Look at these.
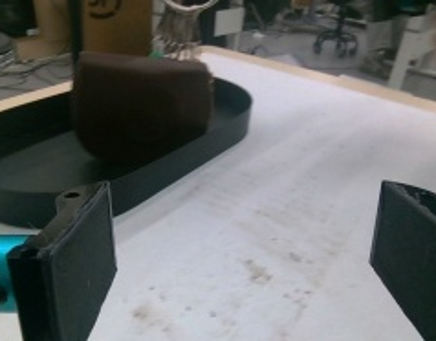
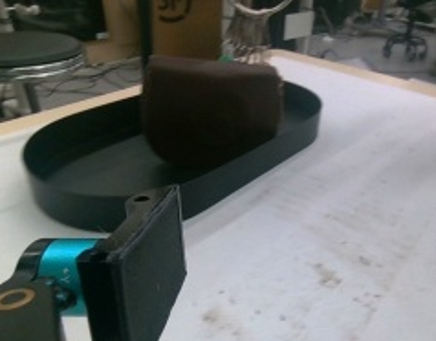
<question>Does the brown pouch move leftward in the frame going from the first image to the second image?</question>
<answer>No</answer>
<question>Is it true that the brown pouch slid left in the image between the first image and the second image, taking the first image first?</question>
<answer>No</answer>
